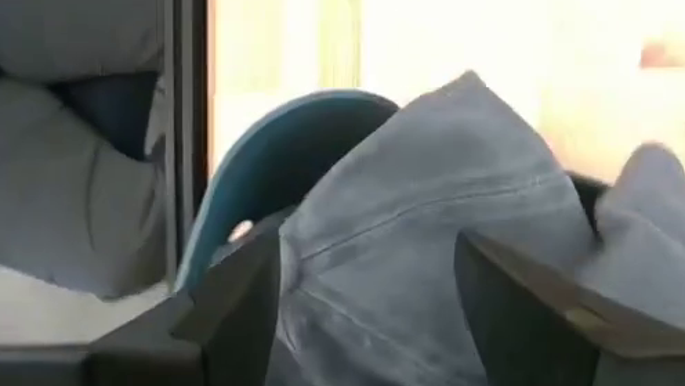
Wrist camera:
In three-dimensional space, how far apart are pixel [25, 210] and the grey-blue hat seen at [442, 223]? (in centimetres)
=> 53.7 centimetres
How distant is pixel [601, 363] from pixel [424, 17]? (in centimetres)
=> 20.8 centimetres
how far pixel [210, 119] from pixel [362, 339]
(in centimetres)
=> 19.0 centimetres
